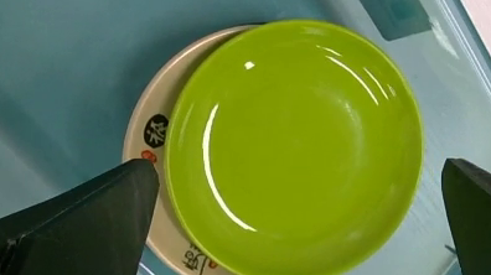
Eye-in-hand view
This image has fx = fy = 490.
fingertip plane to the lime-green plate seen at x=294, y=155:
8 cm
